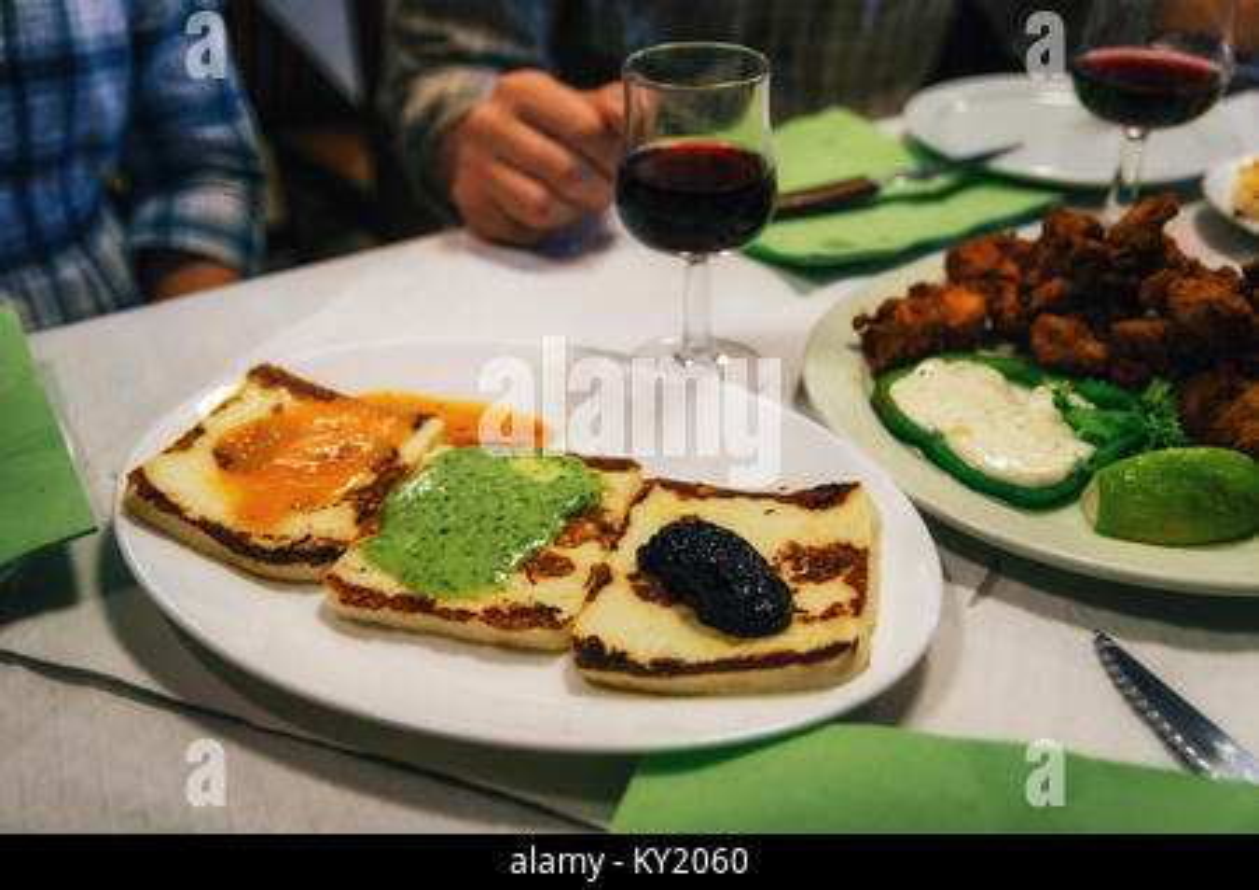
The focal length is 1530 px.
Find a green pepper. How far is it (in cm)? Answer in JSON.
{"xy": [1084, 421], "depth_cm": 58.6}
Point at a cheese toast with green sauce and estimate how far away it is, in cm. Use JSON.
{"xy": [491, 547], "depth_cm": 53.4}
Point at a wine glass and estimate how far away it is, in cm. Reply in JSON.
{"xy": [695, 172], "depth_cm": 64.1}
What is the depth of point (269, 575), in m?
0.532
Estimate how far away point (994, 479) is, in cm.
56.5
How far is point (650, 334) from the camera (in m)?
0.719
